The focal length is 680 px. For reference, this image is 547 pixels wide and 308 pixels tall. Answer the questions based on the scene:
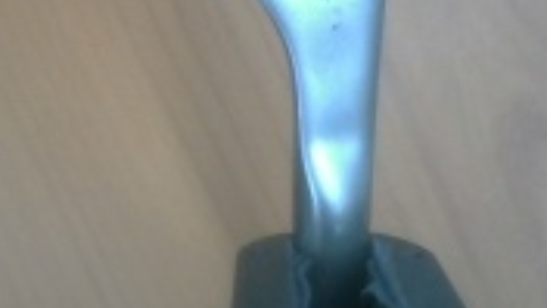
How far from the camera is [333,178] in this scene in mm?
89

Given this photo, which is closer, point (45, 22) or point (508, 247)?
point (508, 247)

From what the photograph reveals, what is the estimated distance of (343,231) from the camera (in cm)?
9.0

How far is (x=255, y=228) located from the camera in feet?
0.52

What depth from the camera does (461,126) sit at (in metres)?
0.16

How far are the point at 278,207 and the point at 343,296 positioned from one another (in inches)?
2.62

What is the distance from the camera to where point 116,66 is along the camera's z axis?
0.17 metres

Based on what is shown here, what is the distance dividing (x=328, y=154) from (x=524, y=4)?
0.10 m

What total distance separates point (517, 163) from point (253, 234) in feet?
0.20

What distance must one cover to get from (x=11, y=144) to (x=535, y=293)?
131 mm

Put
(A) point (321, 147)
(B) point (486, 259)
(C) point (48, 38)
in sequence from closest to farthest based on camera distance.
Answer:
1. (A) point (321, 147)
2. (B) point (486, 259)
3. (C) point (48, 38)

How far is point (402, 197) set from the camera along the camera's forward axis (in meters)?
0.15

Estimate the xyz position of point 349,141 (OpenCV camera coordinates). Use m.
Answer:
(0.010, -0.001, 0.089)

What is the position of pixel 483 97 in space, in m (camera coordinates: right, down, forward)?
(0.048, -0.012, 0.159)

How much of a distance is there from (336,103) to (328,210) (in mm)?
14

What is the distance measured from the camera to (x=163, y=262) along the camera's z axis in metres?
0.16

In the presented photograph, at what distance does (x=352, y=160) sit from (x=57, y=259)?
0.325 feet

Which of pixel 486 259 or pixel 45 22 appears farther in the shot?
pixel 45 22

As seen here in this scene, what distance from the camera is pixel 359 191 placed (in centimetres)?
9.0

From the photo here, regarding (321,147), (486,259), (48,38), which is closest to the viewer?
(321,147)

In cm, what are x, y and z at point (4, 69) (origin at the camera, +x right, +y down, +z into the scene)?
(-6.9, -2.1, 17.6)

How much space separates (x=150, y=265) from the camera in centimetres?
15.9
